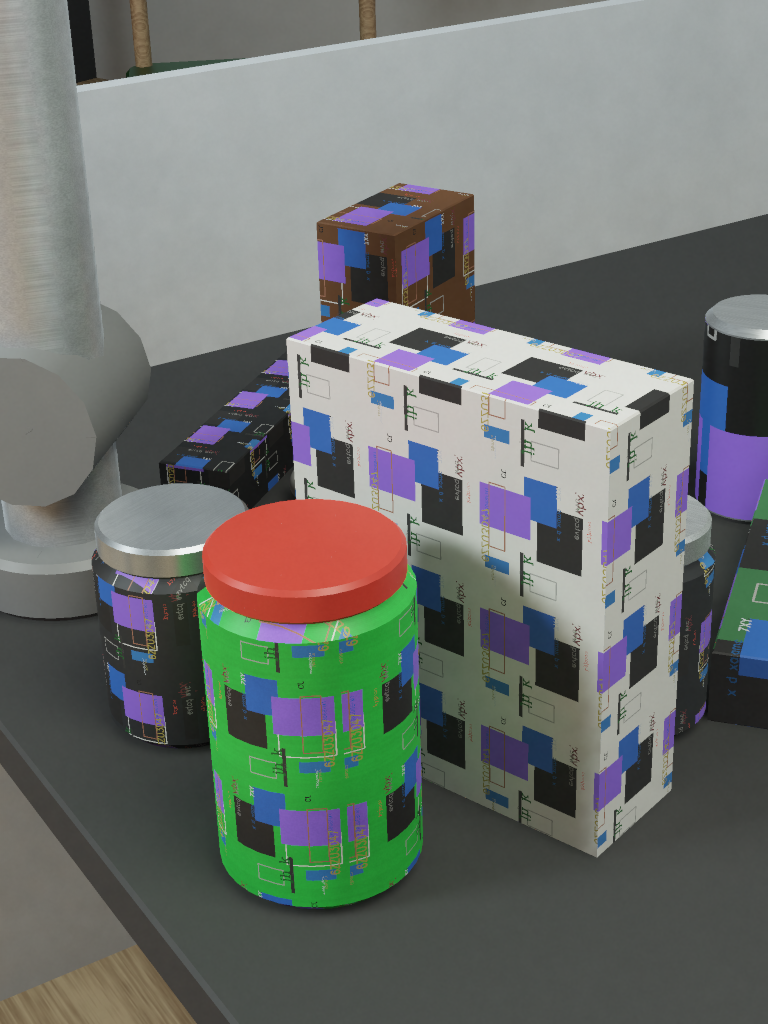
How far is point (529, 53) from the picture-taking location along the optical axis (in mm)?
1477

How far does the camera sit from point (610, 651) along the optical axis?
0.697 meters

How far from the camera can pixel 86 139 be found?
50.72 inches

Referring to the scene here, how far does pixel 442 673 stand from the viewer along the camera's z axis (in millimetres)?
759

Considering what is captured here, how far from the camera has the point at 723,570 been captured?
3.158 ft

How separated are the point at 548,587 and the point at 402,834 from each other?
0.393ft

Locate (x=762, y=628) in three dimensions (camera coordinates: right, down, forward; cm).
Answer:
(18.3, 5.6, 83.0)

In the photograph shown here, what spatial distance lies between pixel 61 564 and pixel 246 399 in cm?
22.5

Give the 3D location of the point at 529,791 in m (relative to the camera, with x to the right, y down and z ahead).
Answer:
(0.064, 0.122, 0.751)

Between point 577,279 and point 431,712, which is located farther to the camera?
point 577,279

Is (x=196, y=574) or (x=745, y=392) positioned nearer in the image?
(x=196, y=574)

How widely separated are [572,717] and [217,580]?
0.540 ft

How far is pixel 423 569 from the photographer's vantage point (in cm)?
74.2

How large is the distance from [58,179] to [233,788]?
33.4 cm

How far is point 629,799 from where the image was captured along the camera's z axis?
0.749m

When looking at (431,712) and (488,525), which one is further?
(431,712)

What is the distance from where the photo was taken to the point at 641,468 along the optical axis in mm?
675

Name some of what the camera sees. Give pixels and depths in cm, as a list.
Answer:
- jar (313,701): 66.2 cm
